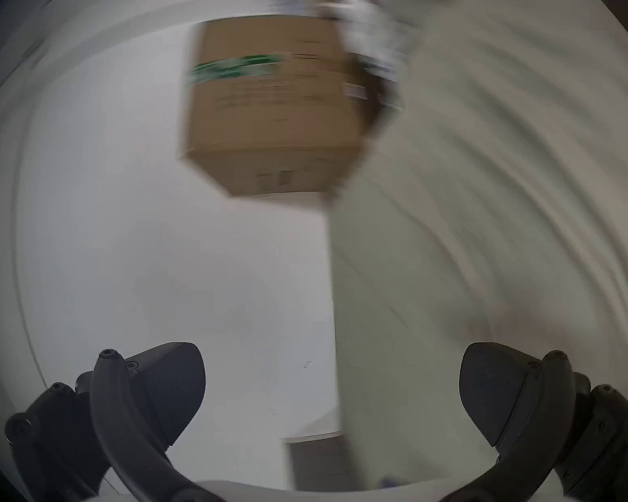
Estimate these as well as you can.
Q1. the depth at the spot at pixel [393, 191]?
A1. Approximately 50.9 centimeters

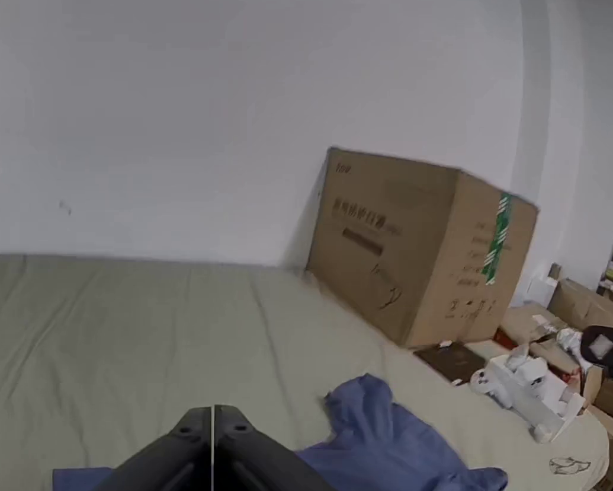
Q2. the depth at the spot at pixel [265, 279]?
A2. Approximately 113.4 centimeters

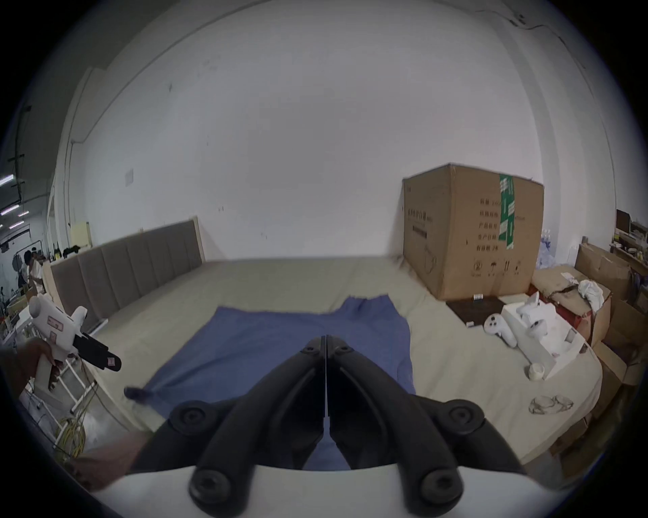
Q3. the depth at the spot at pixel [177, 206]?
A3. Approximately 129.3 centimeters

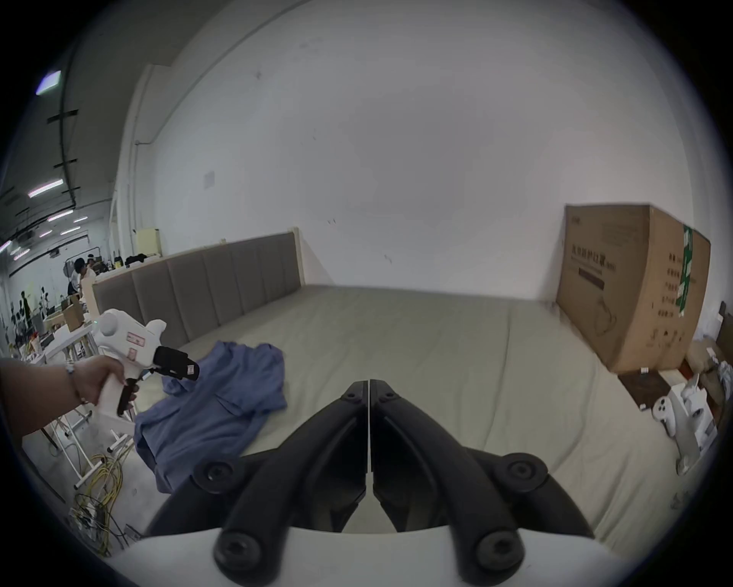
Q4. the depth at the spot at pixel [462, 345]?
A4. Approximately 60.7 centimeters

